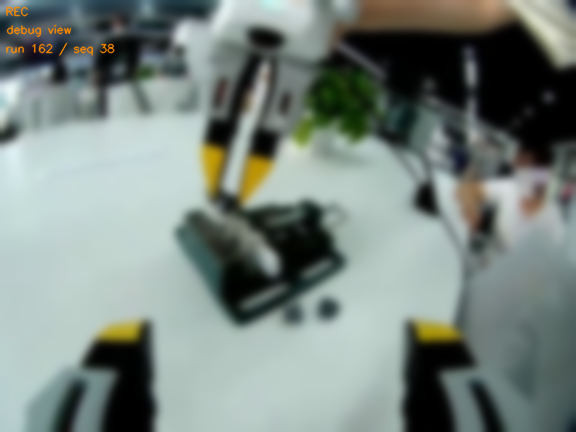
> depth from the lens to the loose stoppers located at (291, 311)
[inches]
7 inches
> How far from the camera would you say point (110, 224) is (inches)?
9 inches
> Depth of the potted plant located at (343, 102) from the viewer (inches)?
22 inches
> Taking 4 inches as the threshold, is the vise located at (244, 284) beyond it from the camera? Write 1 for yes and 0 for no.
1
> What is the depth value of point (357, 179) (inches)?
23 inches
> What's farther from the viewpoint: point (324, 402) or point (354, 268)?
point (354, 268)
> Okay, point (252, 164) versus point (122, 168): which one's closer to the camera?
point (252, 164)
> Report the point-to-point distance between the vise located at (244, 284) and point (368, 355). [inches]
5 inches
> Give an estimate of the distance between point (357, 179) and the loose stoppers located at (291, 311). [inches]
19 inches
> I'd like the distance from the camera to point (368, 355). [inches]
6 inches
